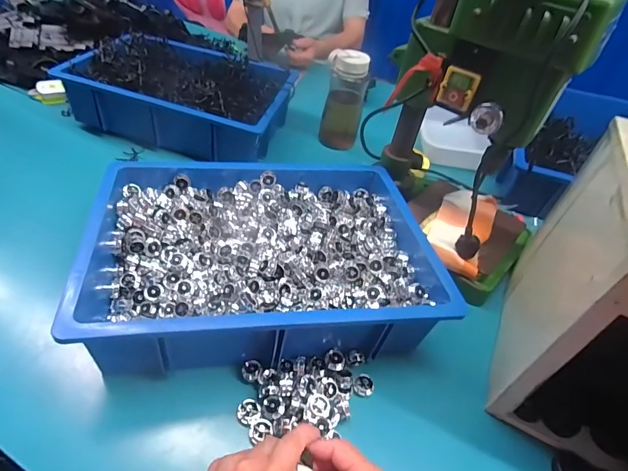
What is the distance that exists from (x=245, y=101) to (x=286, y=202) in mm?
312

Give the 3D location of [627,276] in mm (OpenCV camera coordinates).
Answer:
(251, 34, 323)

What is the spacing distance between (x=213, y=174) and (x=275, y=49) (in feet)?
2.67

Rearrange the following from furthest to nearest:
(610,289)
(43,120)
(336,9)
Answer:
(336,9) > (43,120) > (610,289)

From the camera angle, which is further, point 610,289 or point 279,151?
point 279,151

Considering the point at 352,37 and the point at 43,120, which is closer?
the point at 43,120

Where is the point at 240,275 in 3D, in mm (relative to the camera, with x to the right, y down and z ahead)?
(-100, 54, 501)

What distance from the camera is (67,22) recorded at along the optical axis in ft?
3.15

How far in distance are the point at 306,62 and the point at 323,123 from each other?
44.0cm

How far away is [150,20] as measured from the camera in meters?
1.06

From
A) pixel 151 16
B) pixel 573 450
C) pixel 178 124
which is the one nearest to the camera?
pixel 573 450

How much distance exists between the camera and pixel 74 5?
3.240 ft

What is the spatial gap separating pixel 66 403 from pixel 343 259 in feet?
1.43

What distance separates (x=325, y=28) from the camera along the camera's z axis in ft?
4.79

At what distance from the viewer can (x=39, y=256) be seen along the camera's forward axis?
31.74 inches

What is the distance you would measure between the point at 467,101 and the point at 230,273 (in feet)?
1.38

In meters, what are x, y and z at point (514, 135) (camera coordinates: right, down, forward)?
(0.260, -0.131, 0.514)

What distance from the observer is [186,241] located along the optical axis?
0.54m

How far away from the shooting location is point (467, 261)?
1.989ft

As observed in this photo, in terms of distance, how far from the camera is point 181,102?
2.491 feet

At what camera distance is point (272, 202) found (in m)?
0.60

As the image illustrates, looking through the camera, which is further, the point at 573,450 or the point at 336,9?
the point at 336,9

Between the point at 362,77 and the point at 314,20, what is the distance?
784mm
